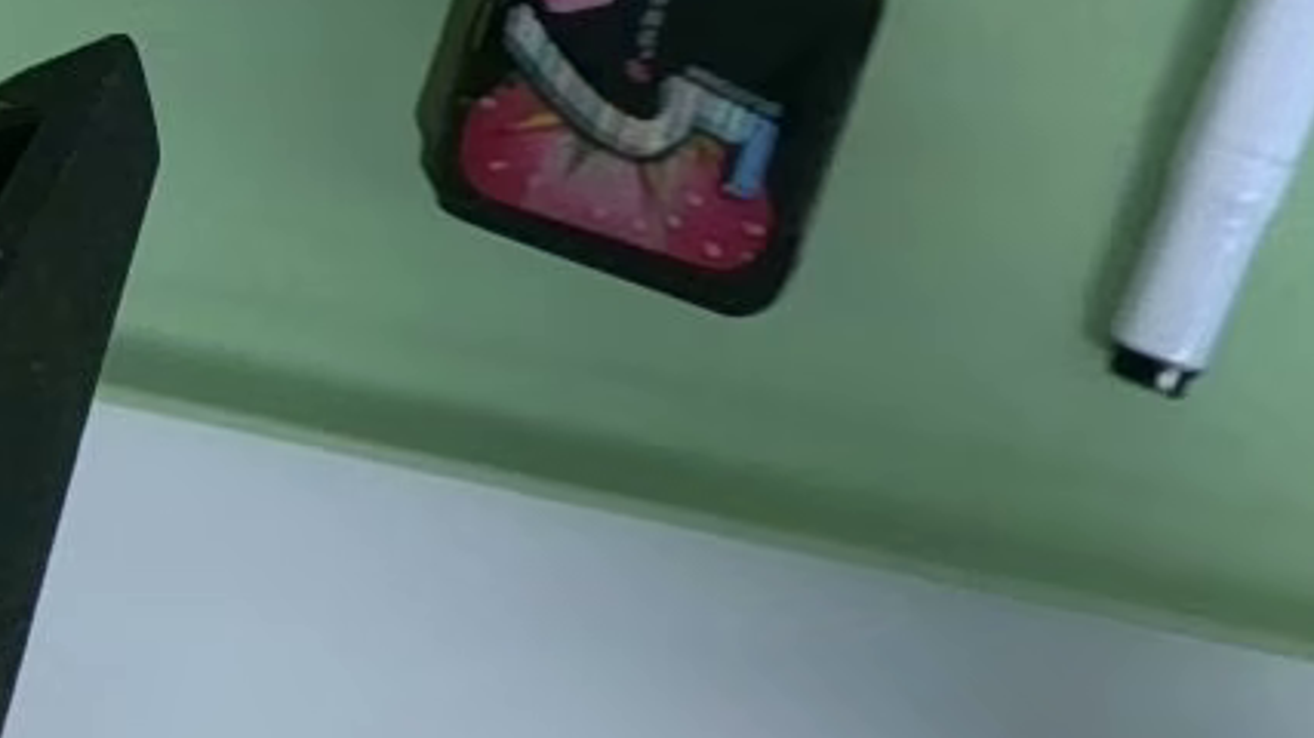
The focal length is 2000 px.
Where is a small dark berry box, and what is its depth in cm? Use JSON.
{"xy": [657, 32], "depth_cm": 21.2}
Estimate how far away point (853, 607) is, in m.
0.302
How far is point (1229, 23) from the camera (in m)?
0.277
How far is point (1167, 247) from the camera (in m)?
0.277
